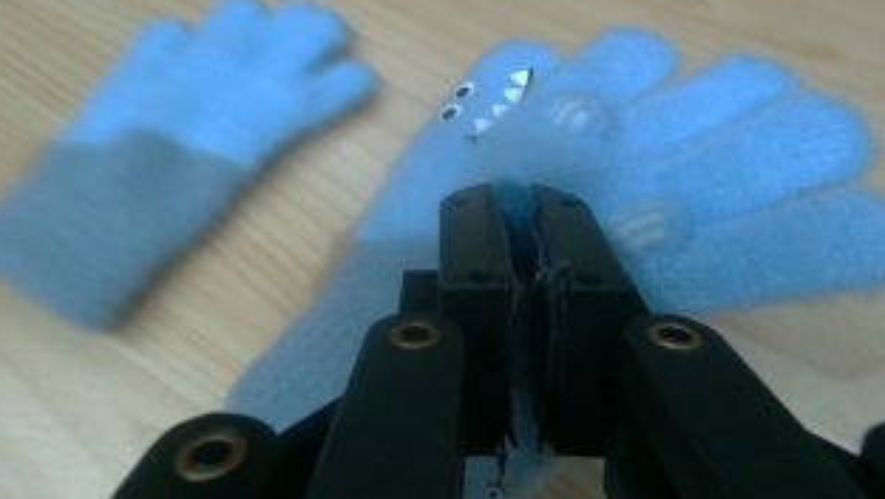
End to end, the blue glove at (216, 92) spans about 13 centimetres.
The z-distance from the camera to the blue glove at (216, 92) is 20 centimetres.
